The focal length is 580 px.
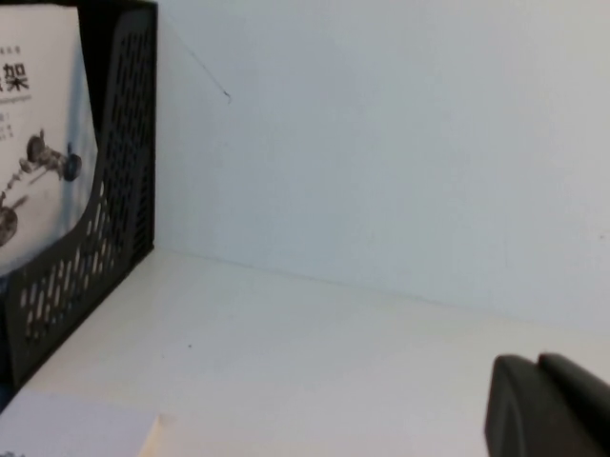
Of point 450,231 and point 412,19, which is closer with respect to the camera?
point 412,19

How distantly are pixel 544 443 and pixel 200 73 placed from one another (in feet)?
1.785

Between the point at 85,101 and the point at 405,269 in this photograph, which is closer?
the point at 85,101

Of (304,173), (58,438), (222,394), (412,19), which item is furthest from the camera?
(304,173)

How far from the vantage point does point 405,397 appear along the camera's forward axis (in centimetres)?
49.4

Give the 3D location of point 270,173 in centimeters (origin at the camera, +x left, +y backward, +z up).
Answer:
(3.5, -60.4, 7.1)

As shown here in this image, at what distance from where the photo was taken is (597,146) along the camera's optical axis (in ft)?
1.784

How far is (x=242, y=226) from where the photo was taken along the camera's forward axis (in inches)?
25.04

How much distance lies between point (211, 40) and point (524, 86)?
29.5 centimetres

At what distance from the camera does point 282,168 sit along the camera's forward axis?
1.970ft

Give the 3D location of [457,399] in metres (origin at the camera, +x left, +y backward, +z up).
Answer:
(-0.133, -0.502, -0.137)

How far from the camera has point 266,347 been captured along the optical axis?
52.8 centimetres

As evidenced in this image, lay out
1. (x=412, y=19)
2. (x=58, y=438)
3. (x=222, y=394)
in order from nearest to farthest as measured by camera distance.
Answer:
1. (x=58, y=438)
2. (x=222, y=394)
3. (x=412, y=19)

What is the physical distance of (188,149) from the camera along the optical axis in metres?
0.607

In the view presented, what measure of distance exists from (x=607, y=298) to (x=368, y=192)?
0.894 feet

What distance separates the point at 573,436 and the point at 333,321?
500 millimetres

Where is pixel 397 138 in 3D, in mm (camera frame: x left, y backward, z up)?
(-93, -569, 101)

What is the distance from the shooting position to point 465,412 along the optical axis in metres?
0.488

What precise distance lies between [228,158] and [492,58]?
10.73 inches

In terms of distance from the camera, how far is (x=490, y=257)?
0.607 metres

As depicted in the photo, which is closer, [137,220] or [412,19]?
[412,19]

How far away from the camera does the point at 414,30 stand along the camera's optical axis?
0.525 m

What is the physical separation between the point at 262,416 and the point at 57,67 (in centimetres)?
33.8
